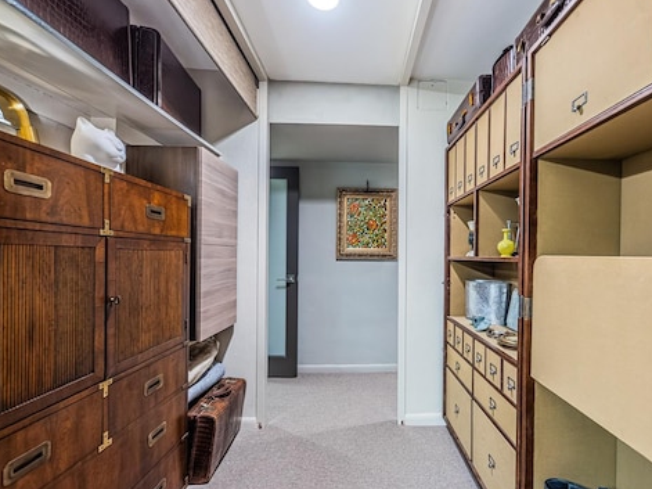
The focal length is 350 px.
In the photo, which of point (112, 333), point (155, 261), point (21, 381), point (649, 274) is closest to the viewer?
point (649, 274)

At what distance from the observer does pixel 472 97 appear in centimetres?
198

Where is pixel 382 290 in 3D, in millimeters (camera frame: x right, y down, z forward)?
(645, 498, 3778)

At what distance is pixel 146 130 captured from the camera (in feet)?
7.02

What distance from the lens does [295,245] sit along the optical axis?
12.1 ft

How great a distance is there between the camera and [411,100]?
2.55 metres

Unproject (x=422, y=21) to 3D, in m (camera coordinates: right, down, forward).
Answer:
(0.51, -1.14, 1.80)

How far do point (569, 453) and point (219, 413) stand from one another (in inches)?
67.5

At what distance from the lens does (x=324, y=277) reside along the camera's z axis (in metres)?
3.82

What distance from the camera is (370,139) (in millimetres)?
3005

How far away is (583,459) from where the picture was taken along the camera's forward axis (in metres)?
1.20

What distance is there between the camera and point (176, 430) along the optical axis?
1822 millimetres

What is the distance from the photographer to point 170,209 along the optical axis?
1.79 meters

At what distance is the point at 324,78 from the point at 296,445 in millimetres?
2504

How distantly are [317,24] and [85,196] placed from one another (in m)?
1.46

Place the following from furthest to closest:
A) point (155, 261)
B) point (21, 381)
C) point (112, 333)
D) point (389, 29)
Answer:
point (389, 29), point (155, 261), point (112, 333), point (21, 381)

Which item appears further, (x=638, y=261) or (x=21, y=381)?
(x=21, y=381)

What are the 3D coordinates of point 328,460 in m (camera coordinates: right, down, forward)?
(0.03, 1.30, 2.10)

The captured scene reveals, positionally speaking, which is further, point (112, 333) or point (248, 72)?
point (248, 72)

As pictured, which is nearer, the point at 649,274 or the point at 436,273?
the point at 649,274

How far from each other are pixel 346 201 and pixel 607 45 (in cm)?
294

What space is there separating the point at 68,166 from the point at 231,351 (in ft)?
5.67

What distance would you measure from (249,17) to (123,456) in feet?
6.93
